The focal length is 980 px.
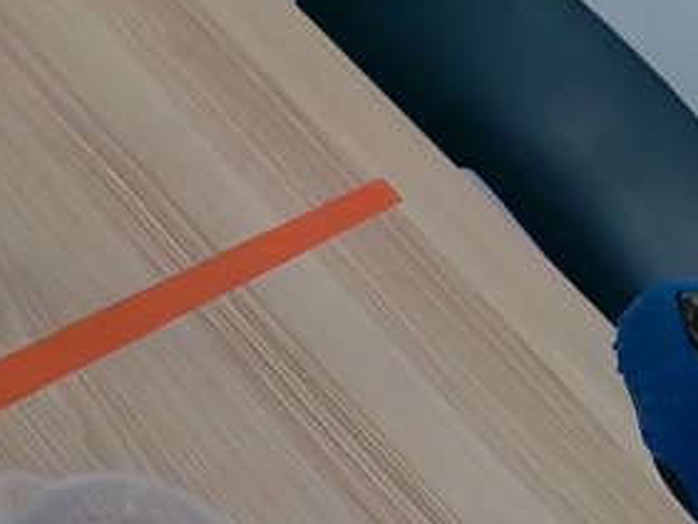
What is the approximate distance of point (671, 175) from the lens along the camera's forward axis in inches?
25.39

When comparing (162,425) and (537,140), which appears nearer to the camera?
(162,425)

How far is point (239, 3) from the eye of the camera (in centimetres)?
62.9

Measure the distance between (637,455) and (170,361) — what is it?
26.7 centimetres

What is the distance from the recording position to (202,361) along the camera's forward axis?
0.44m

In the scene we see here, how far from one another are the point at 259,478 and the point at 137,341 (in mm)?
81

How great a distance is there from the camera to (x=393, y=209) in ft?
1.87

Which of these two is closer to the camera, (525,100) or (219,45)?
(219,45)

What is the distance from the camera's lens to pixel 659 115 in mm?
660

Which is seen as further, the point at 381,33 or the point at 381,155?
the point at 381,33

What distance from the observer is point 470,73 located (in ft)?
2.20

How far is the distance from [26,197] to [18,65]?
3.56 inches

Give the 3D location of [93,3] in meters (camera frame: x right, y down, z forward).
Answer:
(-0.148, -0.150, 0.562)

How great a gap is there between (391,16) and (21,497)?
44.4cm

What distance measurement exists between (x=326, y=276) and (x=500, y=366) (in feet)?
0.35

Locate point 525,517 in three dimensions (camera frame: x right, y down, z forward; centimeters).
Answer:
(8.5, 12.4, 47.1)

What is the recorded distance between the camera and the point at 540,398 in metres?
0.53

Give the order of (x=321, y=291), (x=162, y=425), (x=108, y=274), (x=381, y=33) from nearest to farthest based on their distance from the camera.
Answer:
(x=162, y=425) < (x=108, y=274) < (x=321, y=291) < (x=381, y=33)

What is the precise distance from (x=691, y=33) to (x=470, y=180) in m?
0.87

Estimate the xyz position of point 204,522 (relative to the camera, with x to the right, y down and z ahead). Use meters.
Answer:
(-0.045, 0.081, 0.297)

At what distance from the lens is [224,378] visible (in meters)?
0.44

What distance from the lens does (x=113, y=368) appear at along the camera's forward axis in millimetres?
416

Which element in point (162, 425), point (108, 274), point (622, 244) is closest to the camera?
point (162, 425)
